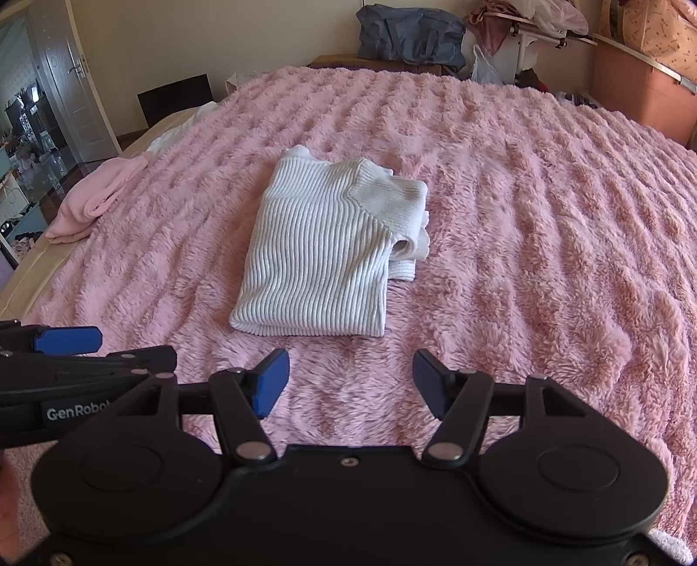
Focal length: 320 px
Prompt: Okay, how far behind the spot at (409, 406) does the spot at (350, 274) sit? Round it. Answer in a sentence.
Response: The depth gap between the spot at (409, 406) and the farther spot at (350, 274) is 5 centimetres.

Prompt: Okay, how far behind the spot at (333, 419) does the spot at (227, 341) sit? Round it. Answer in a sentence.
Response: The depth gap between the spot at (333, 419) and the farther spot at (227, 341) is 5 centimetres.

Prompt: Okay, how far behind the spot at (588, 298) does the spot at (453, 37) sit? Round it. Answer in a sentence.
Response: The depth gap between the spot at (588, 298) and the farther spot at (453, 37) is 86 centimetres.

